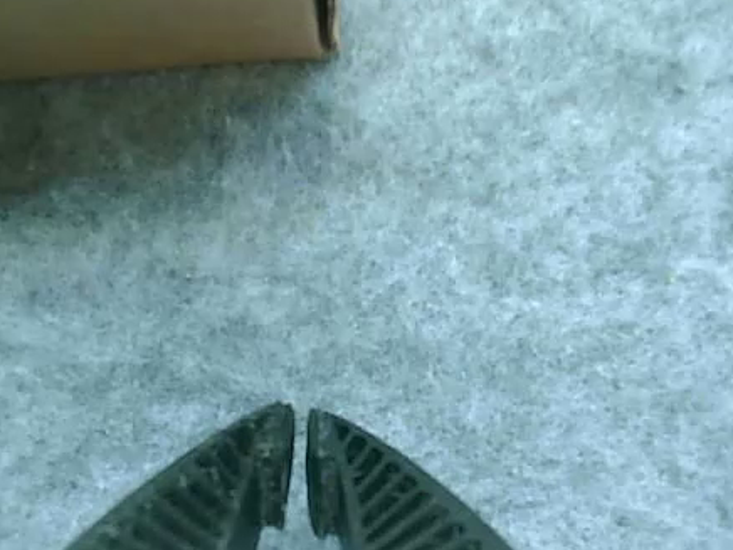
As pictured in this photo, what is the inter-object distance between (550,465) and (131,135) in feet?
0.323

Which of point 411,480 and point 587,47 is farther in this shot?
point 587,47

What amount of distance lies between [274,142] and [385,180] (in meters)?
0.022

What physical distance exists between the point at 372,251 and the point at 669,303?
2.14 inches

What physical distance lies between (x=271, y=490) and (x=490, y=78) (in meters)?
0.086

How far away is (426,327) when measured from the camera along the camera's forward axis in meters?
0.138

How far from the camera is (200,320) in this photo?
139 mm

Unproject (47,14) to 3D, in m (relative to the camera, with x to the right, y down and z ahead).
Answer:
(-0.049, -0.040, 0.117)

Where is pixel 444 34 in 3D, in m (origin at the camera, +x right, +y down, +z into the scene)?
(0.015, -0.046, 0.147)

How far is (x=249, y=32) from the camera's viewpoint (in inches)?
5.15

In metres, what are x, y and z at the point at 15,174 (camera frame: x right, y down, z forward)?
(-0.067, -0.019, 0.144)

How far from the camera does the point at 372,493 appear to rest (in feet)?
0.348

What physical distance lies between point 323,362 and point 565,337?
0.144 feet

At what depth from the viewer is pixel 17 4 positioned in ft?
0.371

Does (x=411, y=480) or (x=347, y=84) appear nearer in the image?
(x=411, y=480)

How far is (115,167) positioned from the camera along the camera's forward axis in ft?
0.473

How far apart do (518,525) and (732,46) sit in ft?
0.318

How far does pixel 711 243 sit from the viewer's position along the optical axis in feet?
0.456

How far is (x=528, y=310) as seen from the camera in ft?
0.453

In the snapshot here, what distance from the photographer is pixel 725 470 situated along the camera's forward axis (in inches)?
5.22

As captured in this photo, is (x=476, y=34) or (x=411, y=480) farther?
(x=476, y=34)
